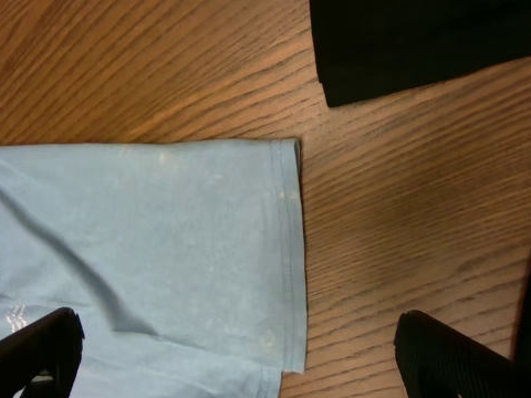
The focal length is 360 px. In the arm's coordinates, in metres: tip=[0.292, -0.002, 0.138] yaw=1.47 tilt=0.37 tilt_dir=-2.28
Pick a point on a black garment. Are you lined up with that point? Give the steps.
Black garment: at (394, 44)
Going straight down, the gripper lands at: (309, 204)
Gap right in the image ≈ 0.043 m
Gap up in the image ≈ 0.094 m
Image right, in the arm's axes = (cos(yaw), sin(yaw)) = (cos(1.47), sin(1.47)) = (0.101, 0.995)
Image up, in the arm's axes = (-sin(yaw), cos(yaw)) = (-0.995, 0.101)
Move = gap right * image right + gap up * image up = 0.043 * (0.101, 0.995) + 0.094 * (-0.995, 0.101) = (-0.089, 0.052) m
Target = tip + move = (0.292, -0.002) + (-0.089, 0.052) = (0.203, 0.050) m
Distance to move = sqrt((-0.089)^2 + 0.052^2) = 0.103 m
Lined up (within 0.02 m)? 0.103 >= 0.02, so no
